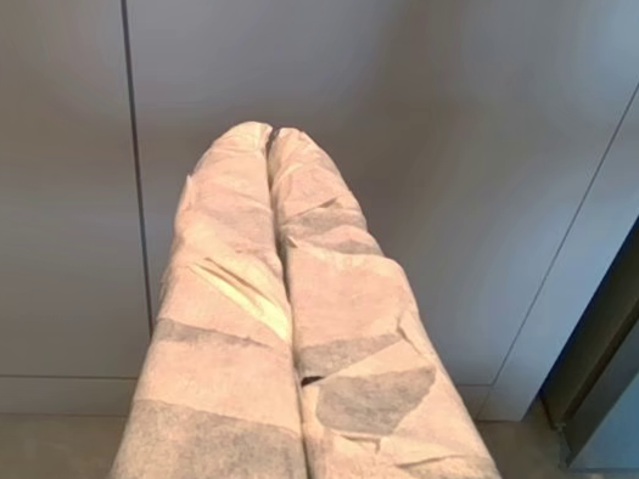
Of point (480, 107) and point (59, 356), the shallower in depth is point (480, 107).
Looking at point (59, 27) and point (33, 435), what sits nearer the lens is point (59, 27).
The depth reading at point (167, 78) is 0.701 m.
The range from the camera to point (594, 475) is 1.200 m.
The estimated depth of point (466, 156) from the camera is 0.817 m.
